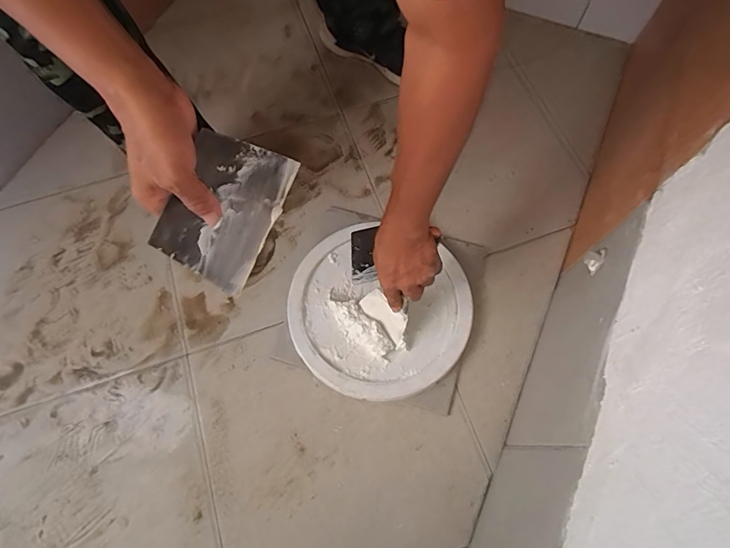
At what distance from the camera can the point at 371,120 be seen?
0.914 meters

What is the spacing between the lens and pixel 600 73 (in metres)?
1.039

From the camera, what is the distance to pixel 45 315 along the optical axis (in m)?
0.767

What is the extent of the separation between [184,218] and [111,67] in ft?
0.422

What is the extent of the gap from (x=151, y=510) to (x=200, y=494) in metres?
0.072

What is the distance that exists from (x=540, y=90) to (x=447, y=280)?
0.707m

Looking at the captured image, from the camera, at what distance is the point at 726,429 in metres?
0.240

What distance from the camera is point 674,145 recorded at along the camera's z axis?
19.95 inches

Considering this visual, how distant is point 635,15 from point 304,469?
3.682 feet

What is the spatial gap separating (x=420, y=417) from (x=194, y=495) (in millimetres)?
366

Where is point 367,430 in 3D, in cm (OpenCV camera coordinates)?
(0.4, 24.9, 68.1)

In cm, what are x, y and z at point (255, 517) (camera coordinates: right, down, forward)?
(-16.3, 36.3, 63.6)

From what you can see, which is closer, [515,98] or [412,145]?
[412,145]

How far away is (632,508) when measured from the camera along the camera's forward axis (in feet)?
0.948

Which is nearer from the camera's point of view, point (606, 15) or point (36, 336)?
point (36, 336)

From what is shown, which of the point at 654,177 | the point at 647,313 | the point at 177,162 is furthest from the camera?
the point at 654,177

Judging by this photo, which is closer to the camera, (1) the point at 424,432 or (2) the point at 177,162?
(2) the point at 177,162

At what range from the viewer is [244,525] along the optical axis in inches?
24.89

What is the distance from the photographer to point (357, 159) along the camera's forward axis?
2.880ft

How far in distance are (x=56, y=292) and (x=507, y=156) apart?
90.5 cm

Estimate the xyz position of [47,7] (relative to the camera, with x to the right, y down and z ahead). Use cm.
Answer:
(-22.1, -18.5, 29.6)

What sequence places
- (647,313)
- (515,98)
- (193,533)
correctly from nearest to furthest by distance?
(647,313)
(193,533)
(515,98)

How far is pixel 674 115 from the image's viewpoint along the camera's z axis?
0.538 metres
